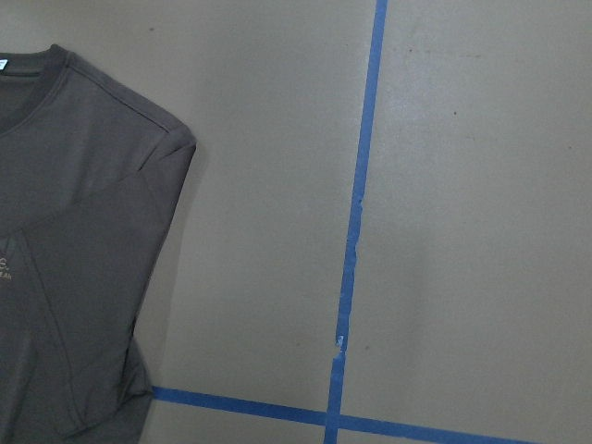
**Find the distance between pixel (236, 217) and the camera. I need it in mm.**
367 millimetres

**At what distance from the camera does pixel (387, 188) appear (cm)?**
36.6 centimetres

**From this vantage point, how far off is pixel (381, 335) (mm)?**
339 millimetres

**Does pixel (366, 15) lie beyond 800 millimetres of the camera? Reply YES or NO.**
NO

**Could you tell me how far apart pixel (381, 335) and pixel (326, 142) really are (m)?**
0.169 metres

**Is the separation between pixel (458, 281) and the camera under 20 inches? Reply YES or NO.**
YES

